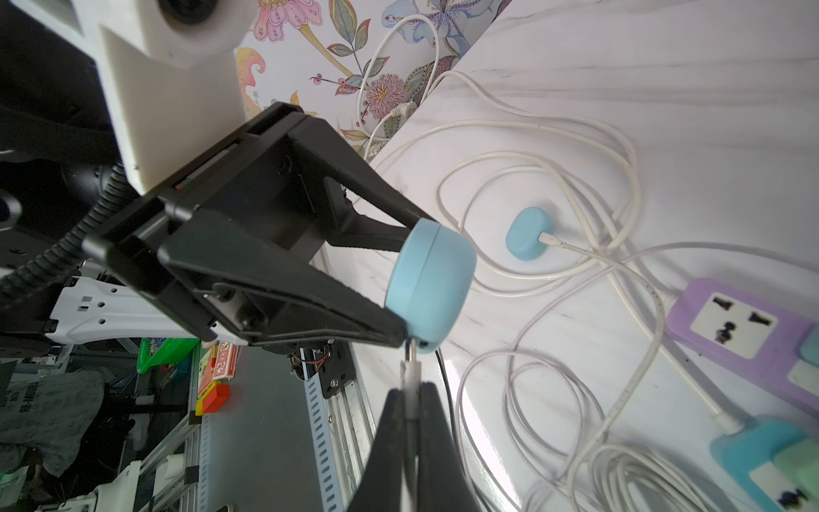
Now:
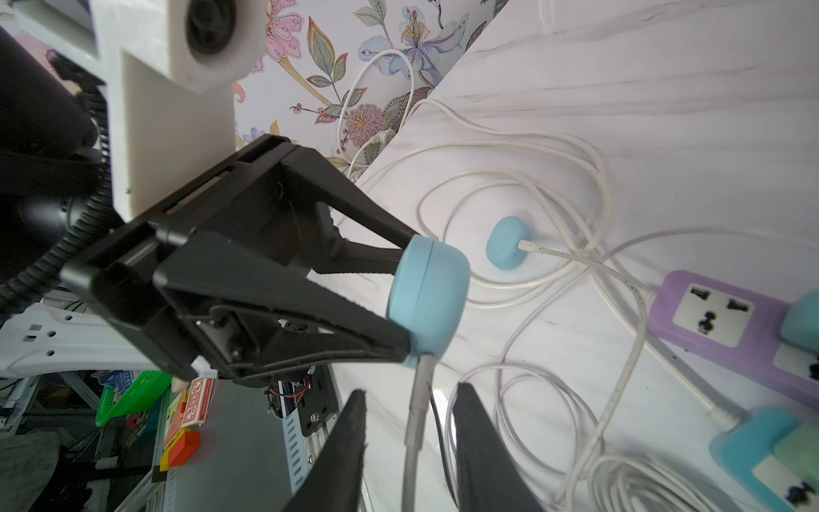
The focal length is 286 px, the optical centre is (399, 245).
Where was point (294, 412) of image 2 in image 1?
[315, 376]
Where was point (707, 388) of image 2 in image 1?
[716, 392]
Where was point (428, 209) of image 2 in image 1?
[448, 191]
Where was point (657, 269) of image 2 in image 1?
[681, 273]
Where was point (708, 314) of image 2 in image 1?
[728, 324]
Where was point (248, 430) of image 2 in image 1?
[273, 388]
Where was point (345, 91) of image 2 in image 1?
[366, 60]
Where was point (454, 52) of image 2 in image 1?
[484, 16]
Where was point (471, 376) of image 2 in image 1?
[483, 359]
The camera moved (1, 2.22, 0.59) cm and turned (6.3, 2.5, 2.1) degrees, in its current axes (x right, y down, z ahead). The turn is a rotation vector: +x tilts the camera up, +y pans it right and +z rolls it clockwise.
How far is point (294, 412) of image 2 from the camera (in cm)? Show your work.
Match in image 1: (315, 376)
Lens distortion: small, but non-square pixels can throw off triangulation
Depth ≈ 46.2 cm
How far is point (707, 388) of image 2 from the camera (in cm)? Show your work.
Match in image 1: (716, 392)
Lens distortion: small, but non-square pixels can throw off triangulation
Depth ≈ 21.4 cm
